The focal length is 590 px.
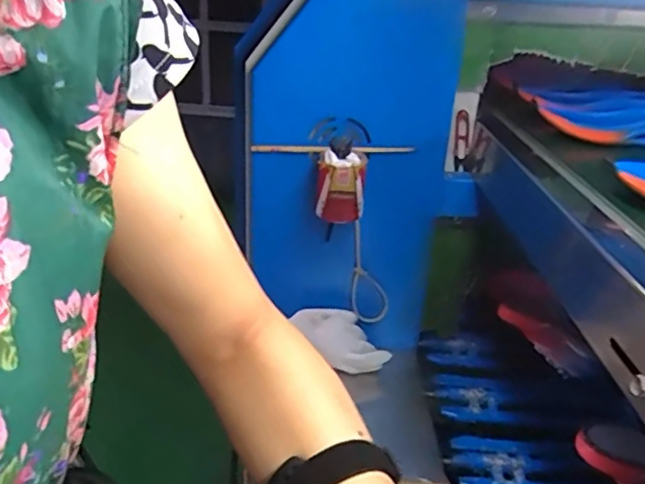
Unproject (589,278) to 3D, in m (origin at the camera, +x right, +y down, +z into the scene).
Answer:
(0.219, 0.030, 0.481)

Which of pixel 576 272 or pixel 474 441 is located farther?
pixel 474 441

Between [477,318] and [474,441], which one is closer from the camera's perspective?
[474,441]

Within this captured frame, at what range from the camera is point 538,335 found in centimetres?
96.1

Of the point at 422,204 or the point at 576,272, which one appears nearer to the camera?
the point at 576,272

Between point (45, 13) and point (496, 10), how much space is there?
2.314 ft

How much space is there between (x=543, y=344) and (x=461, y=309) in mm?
144

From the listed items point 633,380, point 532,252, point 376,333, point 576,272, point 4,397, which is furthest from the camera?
point 376,333

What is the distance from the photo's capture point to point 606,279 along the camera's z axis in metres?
0.452

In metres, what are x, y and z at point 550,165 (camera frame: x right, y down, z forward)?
(0.266, -0.090, 0.683)

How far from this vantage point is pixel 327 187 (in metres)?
0.788

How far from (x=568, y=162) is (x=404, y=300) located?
36.0 cm

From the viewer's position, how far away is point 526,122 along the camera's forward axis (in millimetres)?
821

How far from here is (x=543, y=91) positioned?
3.021ft

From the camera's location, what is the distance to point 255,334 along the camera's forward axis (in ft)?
1.214

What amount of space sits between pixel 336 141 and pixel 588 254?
0.415 metres

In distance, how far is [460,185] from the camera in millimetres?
867

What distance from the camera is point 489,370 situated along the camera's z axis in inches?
40.33

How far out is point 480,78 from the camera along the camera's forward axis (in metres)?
0.824

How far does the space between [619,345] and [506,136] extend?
0.408 meters

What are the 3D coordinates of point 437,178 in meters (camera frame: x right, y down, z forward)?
(0.169, -0.093, 0.862)

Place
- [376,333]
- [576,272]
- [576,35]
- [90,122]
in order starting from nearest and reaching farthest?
[90,122]
[576,272]
[576,35]
[376,333]

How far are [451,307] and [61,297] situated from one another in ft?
2.877
